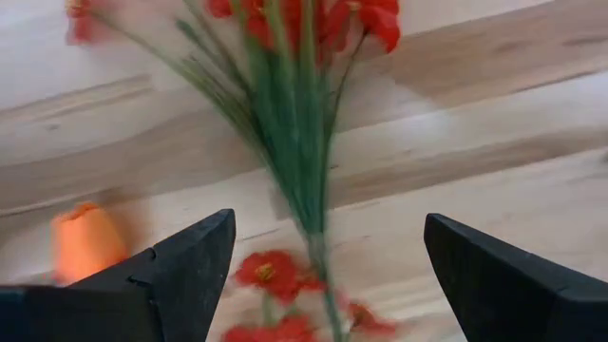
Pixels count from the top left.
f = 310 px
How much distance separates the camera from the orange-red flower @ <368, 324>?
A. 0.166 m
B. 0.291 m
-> A. 0.166 m
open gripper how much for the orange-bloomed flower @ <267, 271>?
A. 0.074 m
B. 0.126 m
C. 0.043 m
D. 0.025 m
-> D. 0.025 m
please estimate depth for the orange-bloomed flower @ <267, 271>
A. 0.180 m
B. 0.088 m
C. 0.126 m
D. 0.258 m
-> A. 0.180 m
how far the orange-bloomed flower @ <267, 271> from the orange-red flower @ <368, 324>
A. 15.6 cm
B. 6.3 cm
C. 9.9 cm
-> B. 6.3 cm
